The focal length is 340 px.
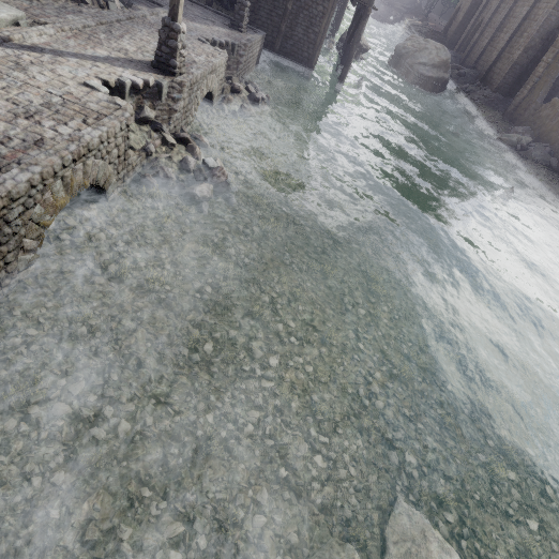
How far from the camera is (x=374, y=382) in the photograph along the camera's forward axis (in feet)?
25.0

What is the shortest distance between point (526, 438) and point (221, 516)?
7.58 metres

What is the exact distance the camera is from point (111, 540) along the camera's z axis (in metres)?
4.15

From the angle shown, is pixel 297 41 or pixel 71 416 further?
pixel 297 41

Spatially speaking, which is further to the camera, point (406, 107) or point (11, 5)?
point (406, 107)

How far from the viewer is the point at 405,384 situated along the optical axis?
313 inches

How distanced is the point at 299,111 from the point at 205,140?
8560mm

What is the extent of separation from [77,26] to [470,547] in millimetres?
16099

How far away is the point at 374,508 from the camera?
5.73 meters

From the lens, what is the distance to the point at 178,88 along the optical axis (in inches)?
404

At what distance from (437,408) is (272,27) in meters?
24.4

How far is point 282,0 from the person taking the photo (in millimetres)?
21687

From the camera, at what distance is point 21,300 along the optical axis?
5.67 meters

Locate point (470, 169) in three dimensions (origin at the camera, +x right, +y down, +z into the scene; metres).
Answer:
(12.48, -7.12, 22.86)

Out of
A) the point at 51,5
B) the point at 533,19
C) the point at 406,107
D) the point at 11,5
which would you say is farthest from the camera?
the point at 533,19

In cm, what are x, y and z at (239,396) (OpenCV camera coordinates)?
(-73, 214, 615)

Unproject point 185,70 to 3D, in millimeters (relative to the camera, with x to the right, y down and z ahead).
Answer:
(-3024, -6723, 11252)

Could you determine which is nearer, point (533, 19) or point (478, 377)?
point (478, 377)

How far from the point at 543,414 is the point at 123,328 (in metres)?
10.5

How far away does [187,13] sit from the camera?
1688 centimetres

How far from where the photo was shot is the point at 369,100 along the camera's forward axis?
1042 inches

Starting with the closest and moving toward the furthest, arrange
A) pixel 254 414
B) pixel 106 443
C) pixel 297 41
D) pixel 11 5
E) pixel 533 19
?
pixel 106 443 < pixel 254 414 < pixel 11 5 < pixel 297 41 < pixel 533 19

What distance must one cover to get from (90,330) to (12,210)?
2176 mm
